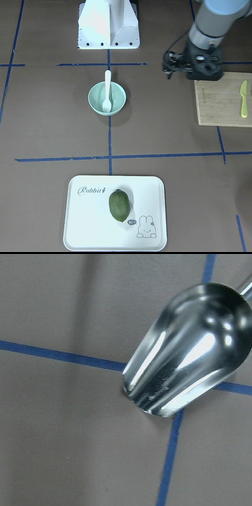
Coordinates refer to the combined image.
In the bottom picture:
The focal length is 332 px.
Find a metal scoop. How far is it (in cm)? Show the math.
Pixel: (192, 349)
Opposite edges: (183, 291), (251, 347)
Size in pixels = √((251 − 183)² + (347 − 291)²) = 88 px
Actual size ≈ 8.8 cm
Distance = focal length × actual size ÷ size in pixels = 332 × 8.8 ÷ 88 = 33.2 cm
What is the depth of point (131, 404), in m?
0.371
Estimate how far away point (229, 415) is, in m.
0.367
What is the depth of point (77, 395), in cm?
37.2
